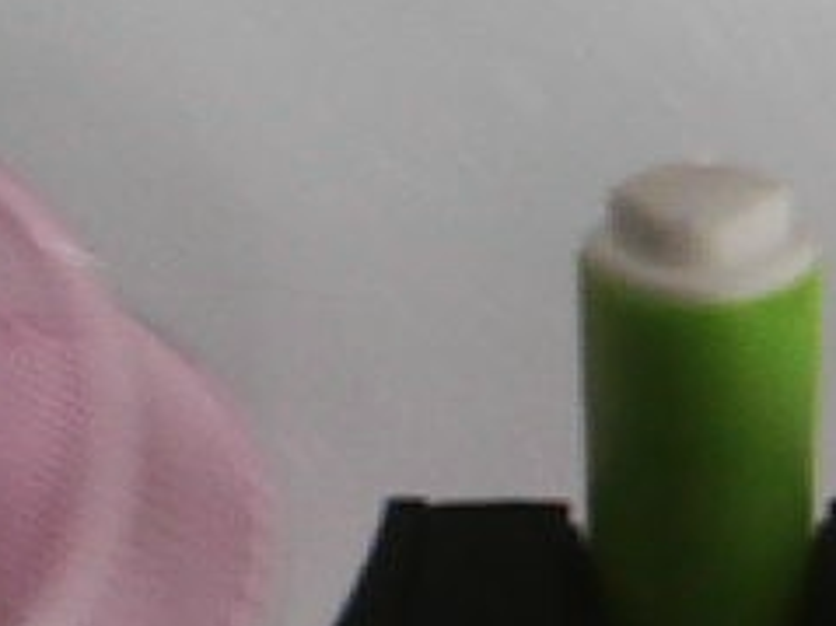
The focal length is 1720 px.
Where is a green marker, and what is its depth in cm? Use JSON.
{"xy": [701, 274], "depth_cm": 10.5}
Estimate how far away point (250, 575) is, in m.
0.294
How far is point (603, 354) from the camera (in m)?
0.110
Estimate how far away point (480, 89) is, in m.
0.345
